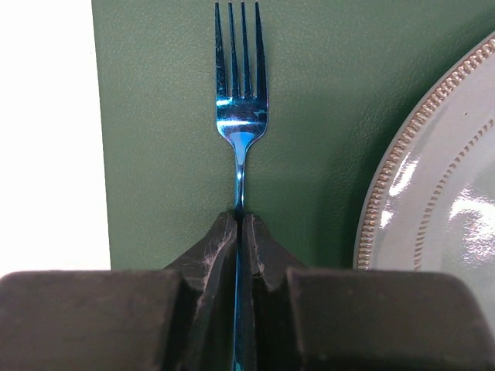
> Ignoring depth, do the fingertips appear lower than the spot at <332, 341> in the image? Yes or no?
no
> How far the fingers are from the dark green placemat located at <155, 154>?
approx. 5.3 cm
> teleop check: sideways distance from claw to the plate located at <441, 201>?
right by 8.8 cm
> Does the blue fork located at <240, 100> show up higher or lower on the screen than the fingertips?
higher
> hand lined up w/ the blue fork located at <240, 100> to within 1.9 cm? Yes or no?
no
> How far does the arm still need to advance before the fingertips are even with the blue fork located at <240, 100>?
approx. 3.5 cm
